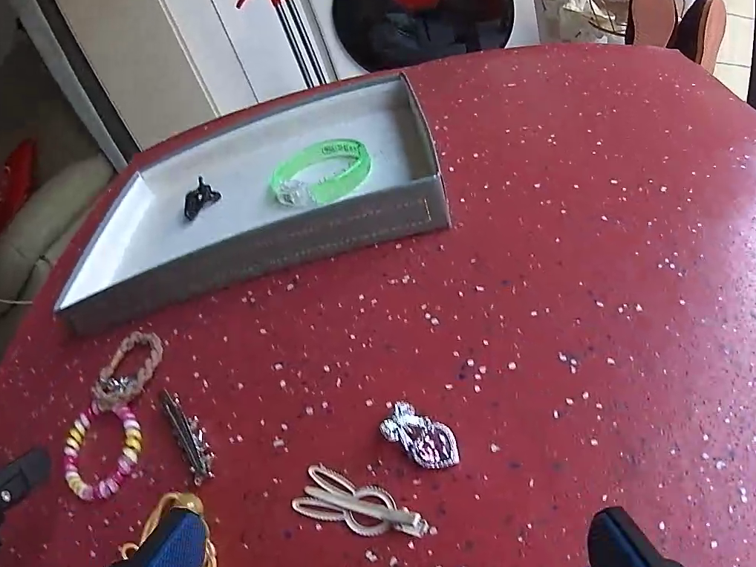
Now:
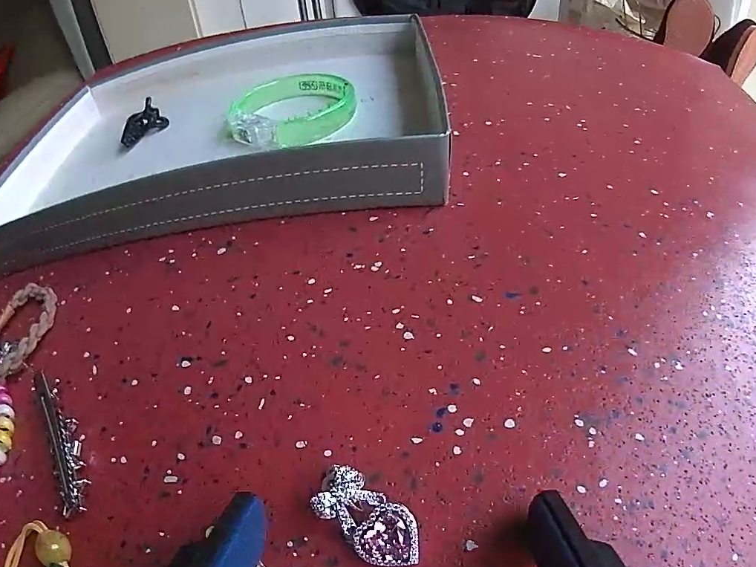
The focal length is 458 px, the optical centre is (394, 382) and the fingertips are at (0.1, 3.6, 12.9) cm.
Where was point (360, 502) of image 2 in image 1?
[413, 426]
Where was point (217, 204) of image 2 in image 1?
[278, 254]
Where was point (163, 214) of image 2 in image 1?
[237, 266]
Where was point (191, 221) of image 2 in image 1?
[260, 268]
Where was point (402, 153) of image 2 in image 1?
[411, 194]
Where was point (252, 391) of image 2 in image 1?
[330, 376]
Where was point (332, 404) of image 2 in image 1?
[387, 374]
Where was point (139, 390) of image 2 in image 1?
[245, 391]
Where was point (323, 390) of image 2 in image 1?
[380, 366]
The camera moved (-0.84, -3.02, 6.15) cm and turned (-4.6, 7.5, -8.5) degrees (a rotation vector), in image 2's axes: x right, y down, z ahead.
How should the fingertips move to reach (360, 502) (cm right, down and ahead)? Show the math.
Match in image 1: (413, 426)
Lens distortion: small
Corrected for the turn = (413, 426) rotated by (4.6, -7.5, 8.5) degrees = (349, 387)
Disparity in y = 387 − 502 = -115 px
Pixels from centre = 387 − 382 = 5 px
Depth = (focal length × move down − pixels from centre × move ahead) / disparity = (458 × (-3.02) − 5 × 6.15) / (-115) = (-1383.16 − 30.75) / (-115) = -1413.91 / (-115) = 12.3 cm
Right of the camera = (x − centre x) × depth / focal length = (360 − 394) × 12.3 / 458 = -0.9 cm
Down from the camera = (y − centre y) × depth / focal length = (502 − 382) × 12.3 / 458 = 3.2 cm
Offset = (right, down, depth) − fingertips = (-0.9, 3.2, 12.3) − (0.1, 3.6, 12.9) = (-1.0, -0.4, -0.6) cm
Would the fingertips close on that exact spot? yes
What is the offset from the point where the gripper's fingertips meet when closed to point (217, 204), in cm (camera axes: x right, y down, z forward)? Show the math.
Match in image 1: (278, 254)
Lens distortion: too large to triangulate
Depth by eye ≈ 18.0 cm
Right of the camera ≈ -7.8 cm
Down from the camera ≈ -7.8 cm
Offset = (right, down, depth) − fingertips = (-7.8, -7.8, 18.0) − (0.1, 3.6, 12.9) = (-7.9, -11.4, 5.1) cm
Would the fingertips close on that exact spot? no
